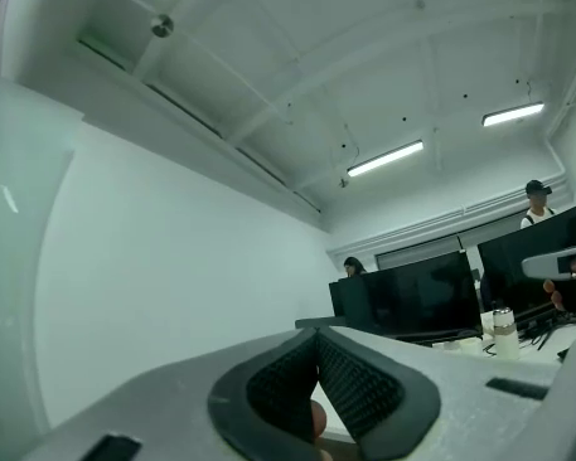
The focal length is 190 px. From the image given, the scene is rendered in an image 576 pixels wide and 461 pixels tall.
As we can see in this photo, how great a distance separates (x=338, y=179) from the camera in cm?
375.5

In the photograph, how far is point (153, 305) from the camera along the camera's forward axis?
3.947 ft

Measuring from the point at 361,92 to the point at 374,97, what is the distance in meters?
0.224

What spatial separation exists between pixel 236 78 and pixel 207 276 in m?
2.263

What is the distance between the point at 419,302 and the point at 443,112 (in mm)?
3136

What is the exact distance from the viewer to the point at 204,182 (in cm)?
199.1

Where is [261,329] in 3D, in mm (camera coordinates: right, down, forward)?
(-299, 1047, 1889)

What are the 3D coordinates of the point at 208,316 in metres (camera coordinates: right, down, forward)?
(-0.694, 0.732, 1.514)

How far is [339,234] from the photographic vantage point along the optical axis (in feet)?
13.696

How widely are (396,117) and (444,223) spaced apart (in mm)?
2053

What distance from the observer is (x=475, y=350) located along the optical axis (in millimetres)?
403

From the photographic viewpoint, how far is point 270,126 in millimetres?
2659

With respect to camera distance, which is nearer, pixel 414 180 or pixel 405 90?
pixel 405 90

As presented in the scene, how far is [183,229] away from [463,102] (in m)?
4.104

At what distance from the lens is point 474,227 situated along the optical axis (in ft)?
8.847

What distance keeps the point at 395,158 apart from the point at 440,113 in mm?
1102

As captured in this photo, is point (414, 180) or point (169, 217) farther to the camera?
point (414, 180)

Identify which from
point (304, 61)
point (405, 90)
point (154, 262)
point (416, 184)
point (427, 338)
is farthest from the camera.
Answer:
point (416, 184)

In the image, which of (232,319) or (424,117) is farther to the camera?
(424,117)

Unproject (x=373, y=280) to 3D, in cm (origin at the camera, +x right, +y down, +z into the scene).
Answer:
(39.9, 23.6, 81.7)

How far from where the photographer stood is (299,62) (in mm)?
1760

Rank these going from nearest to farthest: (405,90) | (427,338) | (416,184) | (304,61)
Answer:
(427,338) → (304,61) → (405,90) → (416,184)

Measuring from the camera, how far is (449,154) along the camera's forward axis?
9.123 feet
